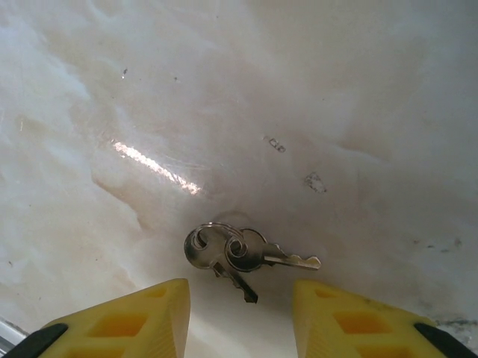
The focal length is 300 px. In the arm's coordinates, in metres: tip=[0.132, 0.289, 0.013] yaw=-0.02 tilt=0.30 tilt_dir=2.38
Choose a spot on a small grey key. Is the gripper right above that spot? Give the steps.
Small grey key: pixel (249, 253)
Where the gripper would land: (244, 283)
Error right in the picture ~ 0.002 m
Error up in the picture ~ 0.011 m
Picture right, in the arm's axes = (cos(yaw), sin(yaw)) = (cos(-0.02), sin(-0.02)) = (1.000, -0.020)
Picture up, in the arm's axes = (-sin(yaw), cos(yaw)) = (0.020, 1.000)
Move = error right * picture right + error up * picture up = 0.002 * (1.000, -0.020) + 0.011 * (0.020, 1.000) = (0.002, 0.011) m
New position = tip + move = (0.132, 0.289) + (0.002, 0.011) = (0.134, 0.300) m
Distance to move = sqrt(0.002**2 + 0.011**2) = 0.011 m
Lined up (within 0.02 m)? 0.011 < 0.02, so yes
